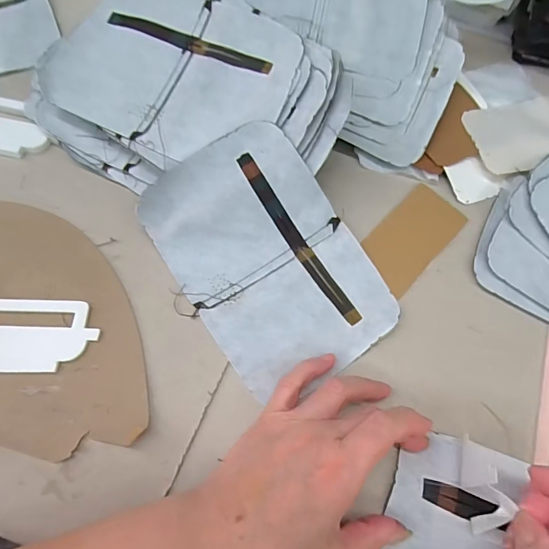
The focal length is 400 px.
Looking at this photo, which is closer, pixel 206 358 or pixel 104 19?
pixel 206 358

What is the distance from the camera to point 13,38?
0.386m

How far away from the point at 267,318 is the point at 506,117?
0.282 meters

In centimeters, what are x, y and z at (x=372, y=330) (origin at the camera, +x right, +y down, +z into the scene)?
(7.2, 4.2, 29.7)

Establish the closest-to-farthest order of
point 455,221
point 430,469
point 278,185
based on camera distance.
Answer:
1. point 430,469
2. point 278,185
3. point 455,221

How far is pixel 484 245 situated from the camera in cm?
32.6

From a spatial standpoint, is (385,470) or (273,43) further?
(273,43)

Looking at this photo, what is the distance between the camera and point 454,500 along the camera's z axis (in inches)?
9.93

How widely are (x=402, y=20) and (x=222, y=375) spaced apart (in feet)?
1.076

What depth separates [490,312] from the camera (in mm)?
309

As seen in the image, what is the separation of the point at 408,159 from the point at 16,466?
36.7 centimetres

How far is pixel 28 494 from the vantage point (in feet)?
0.821

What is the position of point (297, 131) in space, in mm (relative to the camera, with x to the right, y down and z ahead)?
(17, -108, 305)

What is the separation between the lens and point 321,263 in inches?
12.56

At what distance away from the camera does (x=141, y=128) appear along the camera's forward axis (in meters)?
0.315

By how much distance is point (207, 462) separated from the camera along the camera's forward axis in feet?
0.856

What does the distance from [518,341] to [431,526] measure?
146 mm

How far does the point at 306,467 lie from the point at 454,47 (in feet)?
1.188

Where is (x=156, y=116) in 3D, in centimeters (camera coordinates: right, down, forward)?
(-9.3, -12.4, 31.6)

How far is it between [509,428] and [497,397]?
0.069ft

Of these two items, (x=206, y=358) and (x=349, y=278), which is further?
(x=349, y=278)

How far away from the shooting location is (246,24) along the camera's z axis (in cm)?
31.3

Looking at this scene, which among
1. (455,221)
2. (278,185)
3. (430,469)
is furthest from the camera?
(455,221)
